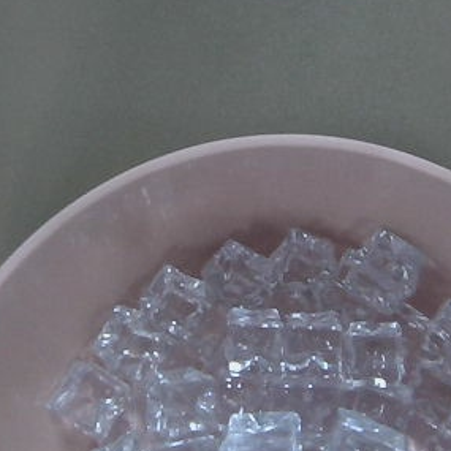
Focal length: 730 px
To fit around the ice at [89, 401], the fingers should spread 2 centimeters.
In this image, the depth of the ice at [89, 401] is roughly 25 centimeters.
